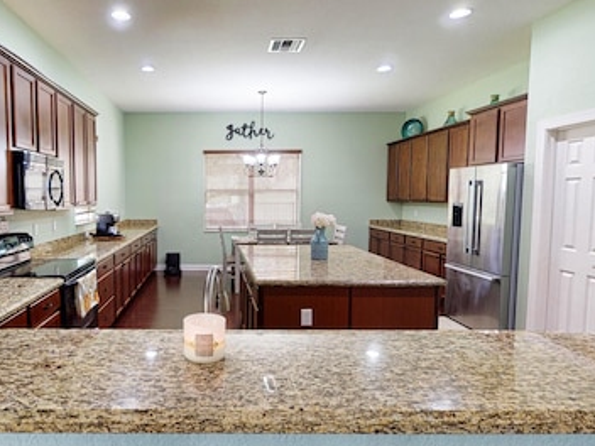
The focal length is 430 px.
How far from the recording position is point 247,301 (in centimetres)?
382

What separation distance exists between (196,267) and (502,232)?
15.9ft

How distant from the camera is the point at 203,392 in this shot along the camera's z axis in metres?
0.70

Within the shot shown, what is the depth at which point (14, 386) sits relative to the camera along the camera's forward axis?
647 millimetres

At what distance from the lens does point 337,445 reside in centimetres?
73

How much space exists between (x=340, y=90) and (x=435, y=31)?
2.14 m

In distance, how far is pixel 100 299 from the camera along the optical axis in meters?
3.62

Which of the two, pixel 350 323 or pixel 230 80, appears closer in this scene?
pixel 350 323

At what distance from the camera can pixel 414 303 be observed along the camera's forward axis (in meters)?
3.10

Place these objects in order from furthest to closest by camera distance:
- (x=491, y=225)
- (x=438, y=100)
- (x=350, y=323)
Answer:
(x=438, y=100)
(x=491, y=225)
(x=350, y=323)

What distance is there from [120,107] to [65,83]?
2.50 m

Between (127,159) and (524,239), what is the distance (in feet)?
19.1

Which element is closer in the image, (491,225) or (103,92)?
(491,225)

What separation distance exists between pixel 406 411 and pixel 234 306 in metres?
4.62

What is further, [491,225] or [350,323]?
[491,225]

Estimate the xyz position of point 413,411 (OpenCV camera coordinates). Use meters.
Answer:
(0.17, 0.29, 0.71)

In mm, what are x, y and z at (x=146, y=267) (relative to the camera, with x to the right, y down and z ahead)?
(-2339, 688, 6279)

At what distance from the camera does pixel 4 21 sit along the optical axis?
295 centimetres

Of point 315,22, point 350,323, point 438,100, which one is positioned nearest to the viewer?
point 350,323

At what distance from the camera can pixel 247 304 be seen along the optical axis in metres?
3.78

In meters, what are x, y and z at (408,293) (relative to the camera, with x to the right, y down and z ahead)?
(0.69, 0.47, 3.09)

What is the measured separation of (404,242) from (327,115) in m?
2.67

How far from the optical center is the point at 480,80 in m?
6.09
